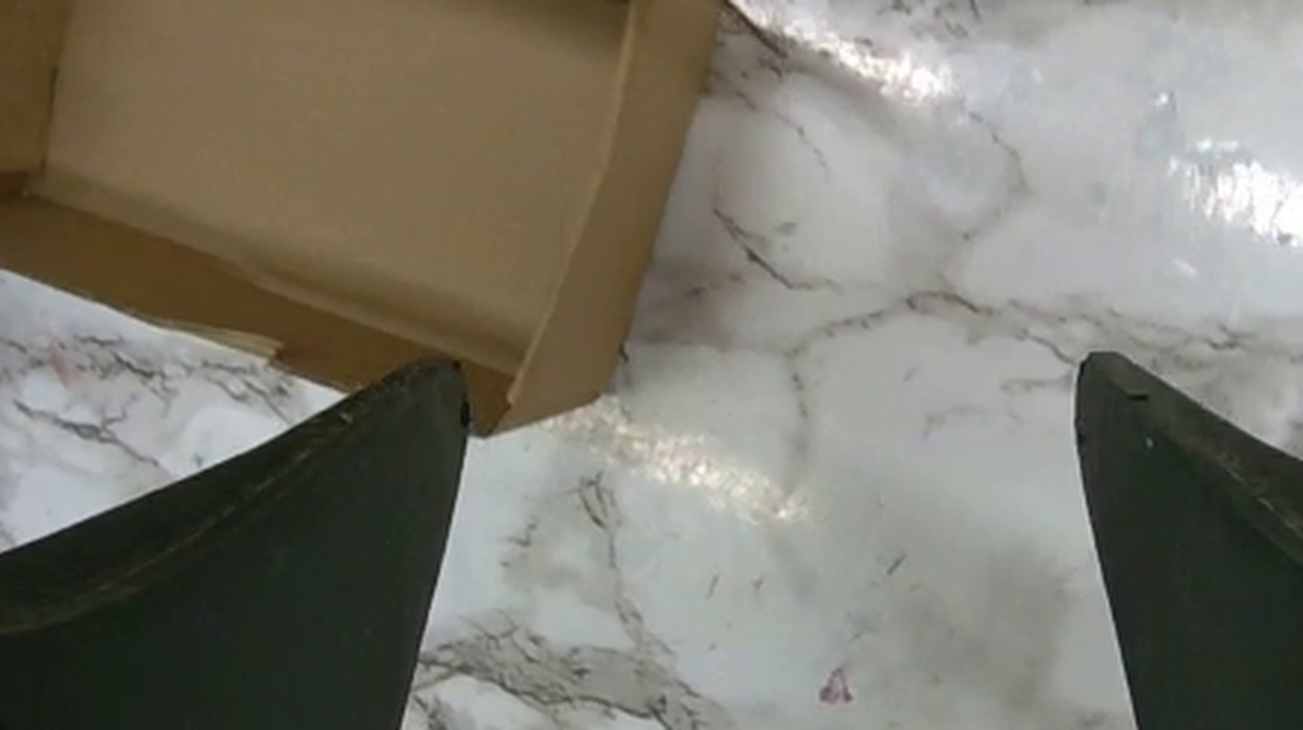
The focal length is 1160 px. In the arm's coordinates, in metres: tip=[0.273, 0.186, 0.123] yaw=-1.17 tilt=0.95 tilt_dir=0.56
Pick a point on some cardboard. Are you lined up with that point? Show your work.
Cardboard: pixel (265, 48)
Going straight down, the gripper lands at: (893, 348)
Error right in the picture ≈ -0.159 m
Error up in the picture ≈ 0.077 m
Picture right, in the arm's axes = (cos(yaw), sin(yaw)) = (cos(-1.17), sin(-1.17)) = (0.390, -0.921)
Picture up, in the arm's axes = (-sin(yaw), cos(yaw)) = (0.921, 0.390)
Move = error right * picture right + error up * picture up = -0.159 * (0.390, -0.921) + 0.077 * (0.921, 0.390) = (0.009, 0.176) m
Goal = tip + move = (0.273, 0.186) + (0.009, 0.176) = (0.282, 0.362) m
Length of the move = sqrt(0.009^2 + 0.176^2) = 0.176 m
Lined up (within 0.02 m)? 0.176 >= 0.02, so no
